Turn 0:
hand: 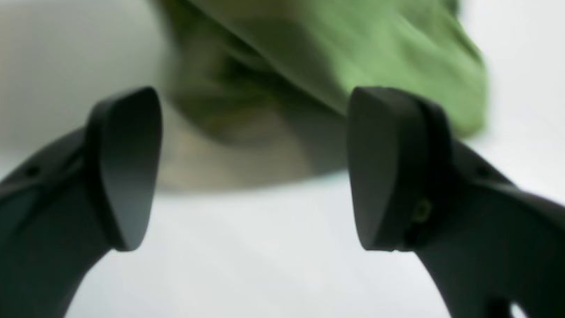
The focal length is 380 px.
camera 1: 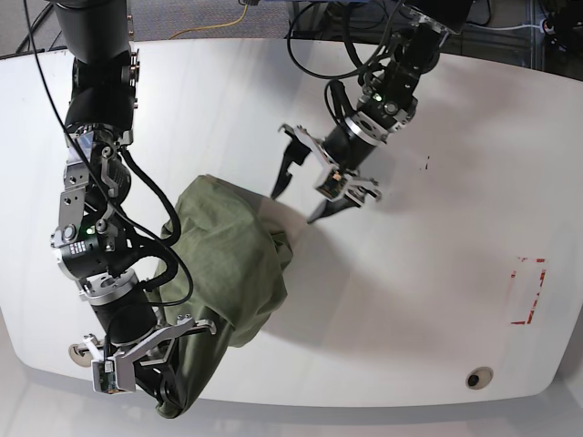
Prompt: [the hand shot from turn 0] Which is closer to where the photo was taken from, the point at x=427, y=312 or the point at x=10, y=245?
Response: the point at x=10, y=245

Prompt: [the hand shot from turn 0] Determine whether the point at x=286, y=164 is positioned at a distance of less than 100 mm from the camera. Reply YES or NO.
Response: NO

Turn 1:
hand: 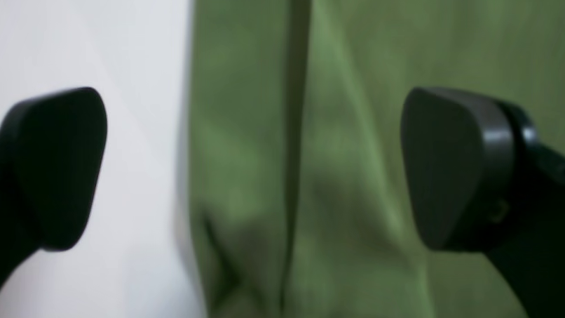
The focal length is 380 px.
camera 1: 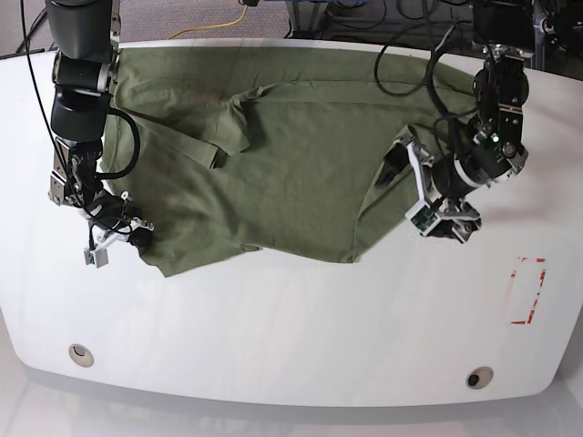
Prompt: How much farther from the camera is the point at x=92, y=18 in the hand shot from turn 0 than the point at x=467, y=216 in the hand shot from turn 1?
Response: 226 mm

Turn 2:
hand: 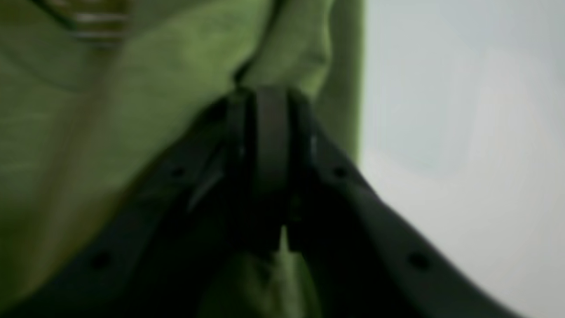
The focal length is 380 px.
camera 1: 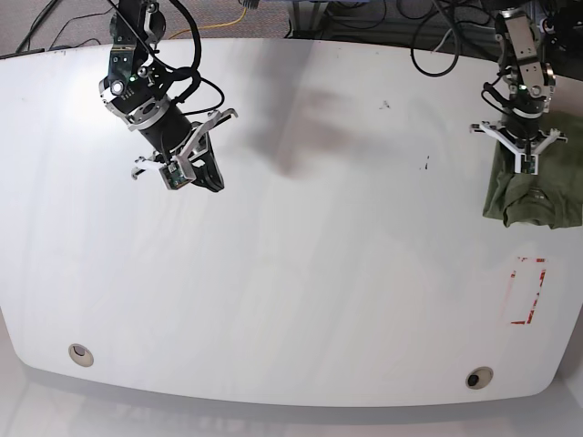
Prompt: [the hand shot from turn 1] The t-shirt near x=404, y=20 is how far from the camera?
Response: 195 mm

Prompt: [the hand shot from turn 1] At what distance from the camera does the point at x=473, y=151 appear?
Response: 71 mm

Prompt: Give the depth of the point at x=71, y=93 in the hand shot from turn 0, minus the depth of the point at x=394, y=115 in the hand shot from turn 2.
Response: 131 mm

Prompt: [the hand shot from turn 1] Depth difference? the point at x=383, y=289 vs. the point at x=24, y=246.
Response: 123 mm

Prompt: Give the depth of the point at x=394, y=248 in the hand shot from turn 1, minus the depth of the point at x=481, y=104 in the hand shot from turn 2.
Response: 74 mm

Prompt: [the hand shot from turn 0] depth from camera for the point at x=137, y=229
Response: 96 mm

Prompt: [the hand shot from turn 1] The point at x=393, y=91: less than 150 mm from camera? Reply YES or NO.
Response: NO

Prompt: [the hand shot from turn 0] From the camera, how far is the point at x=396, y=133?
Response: 80 mm

